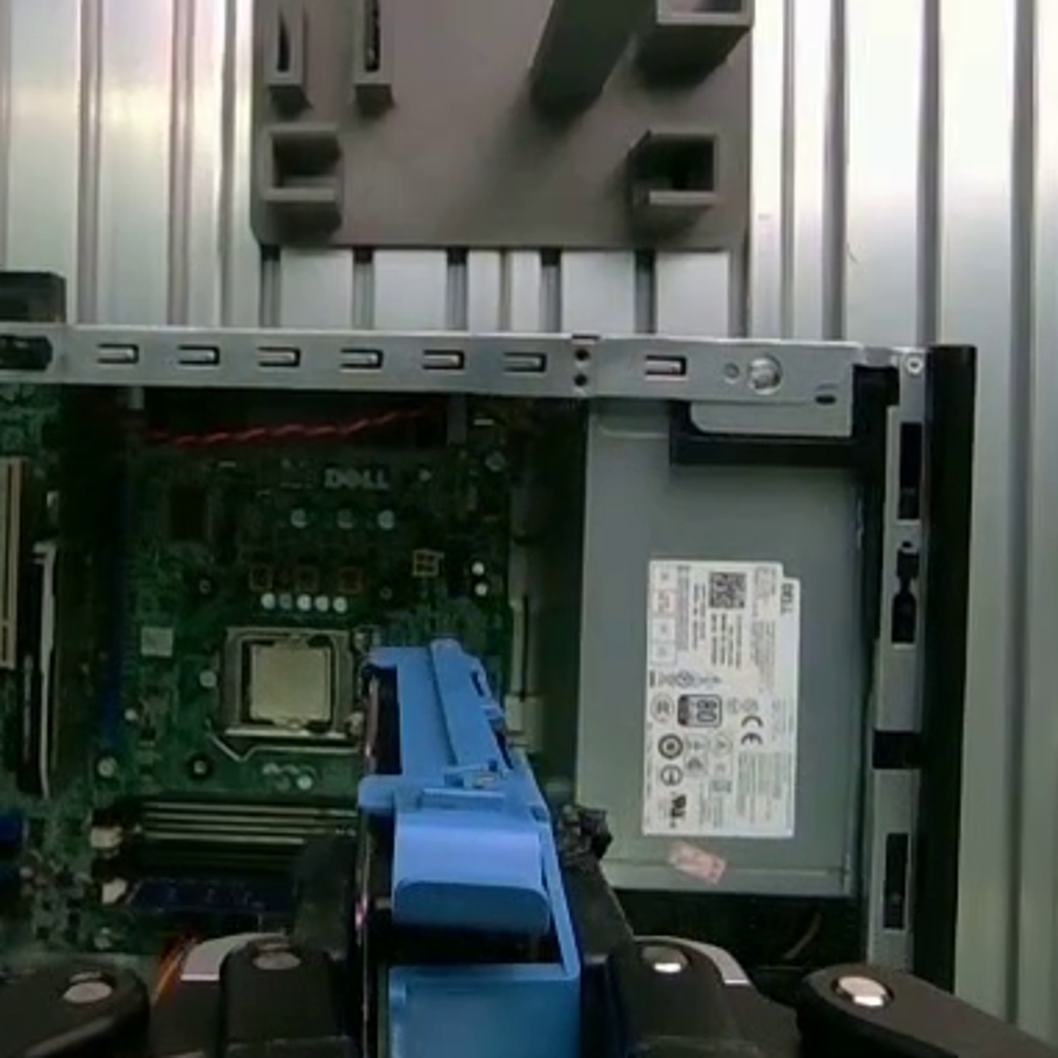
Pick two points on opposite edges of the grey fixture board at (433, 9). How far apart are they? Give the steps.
Real size ~ 19.8 cm
Endpoints: (256, 9), (748, 9)
Size in the image = 748 - 256 = 492 px
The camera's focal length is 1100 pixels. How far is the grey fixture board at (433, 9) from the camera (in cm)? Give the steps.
Depth = focal length * real size / size in the image = 1100 * 19.8 / 492 = 44.3 cm
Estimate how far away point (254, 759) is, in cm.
45.2
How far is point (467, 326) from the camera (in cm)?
46.2
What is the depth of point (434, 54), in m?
0.45
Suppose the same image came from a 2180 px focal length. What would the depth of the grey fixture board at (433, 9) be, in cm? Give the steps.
Depth = focal length * real size / size in the image = 2180 * 19.8 / 492 = 87.7 cm
